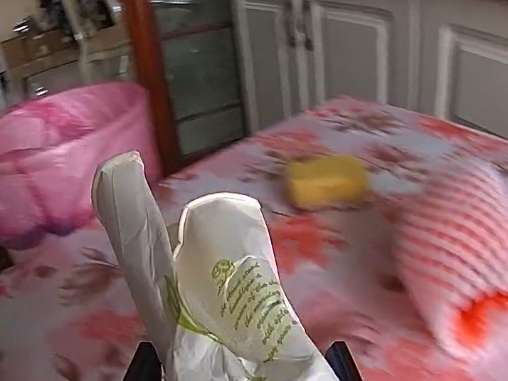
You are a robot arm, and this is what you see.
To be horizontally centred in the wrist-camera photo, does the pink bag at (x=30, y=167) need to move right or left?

right

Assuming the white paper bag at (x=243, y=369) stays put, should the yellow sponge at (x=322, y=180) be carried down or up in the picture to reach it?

down

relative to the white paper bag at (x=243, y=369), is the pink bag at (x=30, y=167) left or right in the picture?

left

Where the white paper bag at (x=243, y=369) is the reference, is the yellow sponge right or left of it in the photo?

right

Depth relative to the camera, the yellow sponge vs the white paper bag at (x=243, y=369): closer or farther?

farther

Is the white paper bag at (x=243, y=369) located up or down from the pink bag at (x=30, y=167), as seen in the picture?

down

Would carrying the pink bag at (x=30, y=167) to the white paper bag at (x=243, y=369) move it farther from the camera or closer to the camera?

closer

